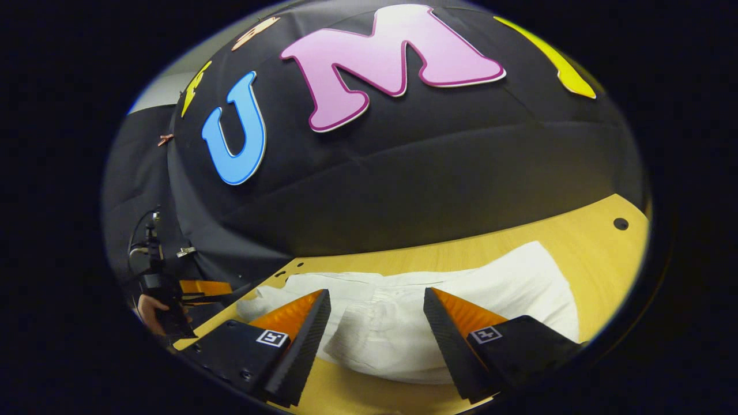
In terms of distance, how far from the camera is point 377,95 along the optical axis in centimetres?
23.9

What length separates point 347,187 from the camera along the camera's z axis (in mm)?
354

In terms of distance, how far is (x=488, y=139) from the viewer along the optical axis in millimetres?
226

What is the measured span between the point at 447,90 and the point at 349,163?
225 millimetres

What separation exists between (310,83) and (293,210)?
1.090 feet

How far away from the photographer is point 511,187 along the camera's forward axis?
261 mm

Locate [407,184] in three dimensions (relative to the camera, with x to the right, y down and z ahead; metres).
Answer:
(0.066, -0.056, 0.317)

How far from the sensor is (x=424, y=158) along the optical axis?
0.917 ft

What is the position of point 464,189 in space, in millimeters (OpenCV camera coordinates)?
(167, -45, 295)

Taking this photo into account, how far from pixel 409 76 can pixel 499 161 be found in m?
0.21

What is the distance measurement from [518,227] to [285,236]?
64.9 cm

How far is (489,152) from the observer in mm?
237

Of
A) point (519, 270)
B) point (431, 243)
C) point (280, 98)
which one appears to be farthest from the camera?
point (431, 243)

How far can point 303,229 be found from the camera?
0.48m

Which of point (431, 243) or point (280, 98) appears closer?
point (280, 98)

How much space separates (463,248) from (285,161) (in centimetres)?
44.9

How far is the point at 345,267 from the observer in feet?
1.67

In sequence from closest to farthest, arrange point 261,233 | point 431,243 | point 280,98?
point 280,98, point 431,243, point 261,233

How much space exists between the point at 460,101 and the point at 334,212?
0.35m

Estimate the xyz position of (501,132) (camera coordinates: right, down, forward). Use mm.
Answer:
(210, -143, 212)

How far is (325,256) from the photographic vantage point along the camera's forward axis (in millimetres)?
617

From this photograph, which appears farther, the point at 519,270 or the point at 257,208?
the point at 257,208
